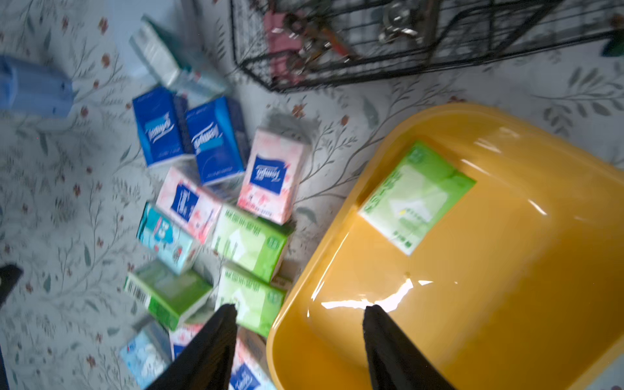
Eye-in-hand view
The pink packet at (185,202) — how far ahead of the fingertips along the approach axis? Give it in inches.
I'd say 5.6 inches.

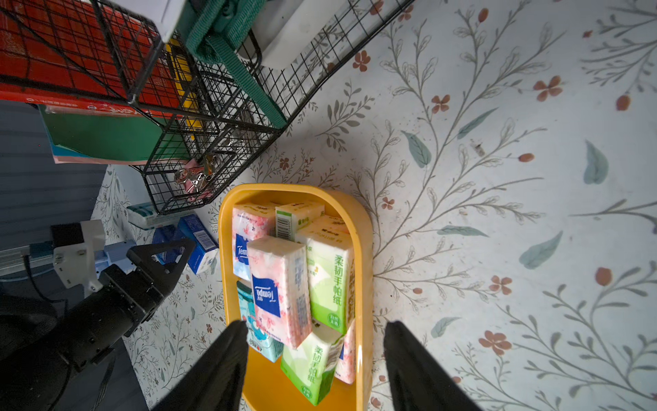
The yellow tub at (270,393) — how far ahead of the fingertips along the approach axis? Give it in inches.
I'd say 3.4 inches.

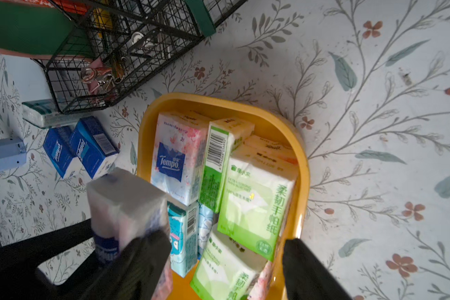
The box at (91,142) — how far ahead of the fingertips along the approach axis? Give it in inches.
I'd say 9.1 inches.

